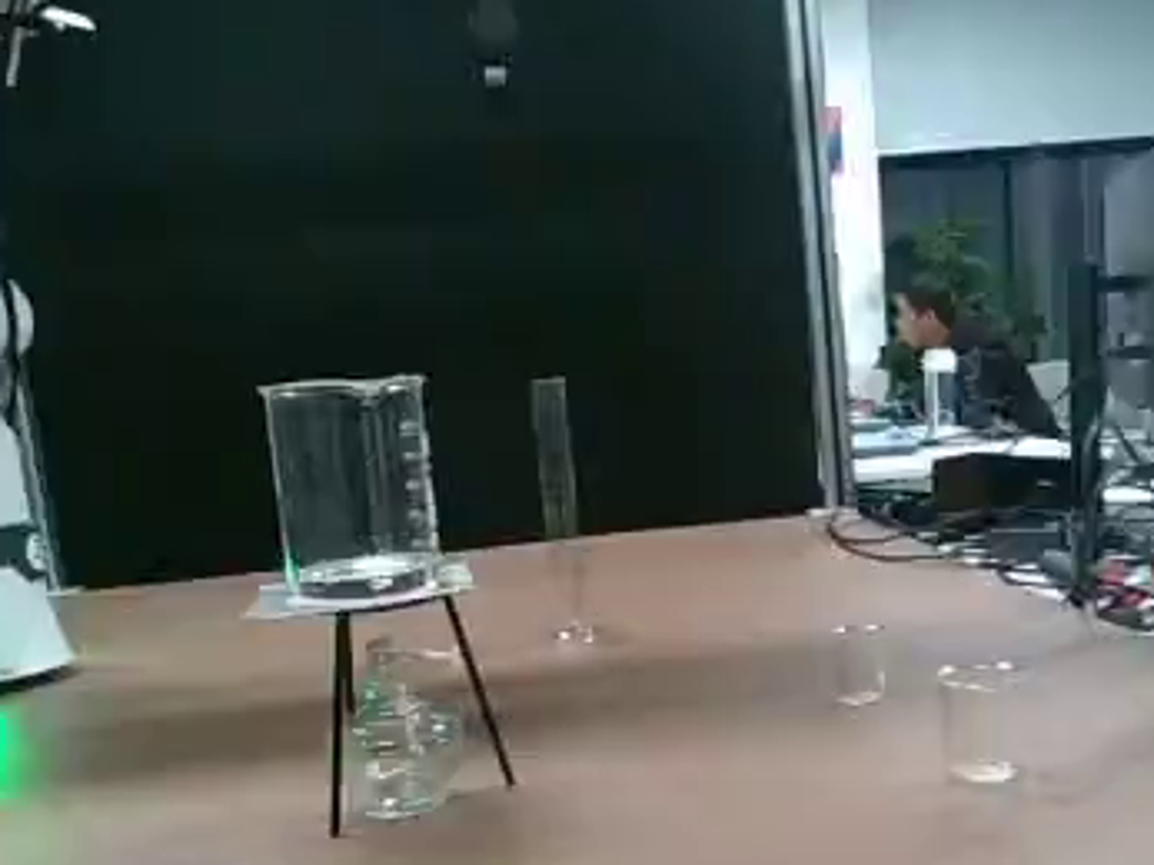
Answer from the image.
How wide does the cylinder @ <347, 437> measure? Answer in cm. 8.4 centimetres.
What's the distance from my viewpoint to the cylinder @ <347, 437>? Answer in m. 0.712 metres.
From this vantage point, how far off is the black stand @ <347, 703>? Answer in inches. 29.6 inches.
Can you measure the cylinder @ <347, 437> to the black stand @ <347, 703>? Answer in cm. 15.5 centimetres.
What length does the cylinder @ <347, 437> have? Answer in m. 0.120 metres.
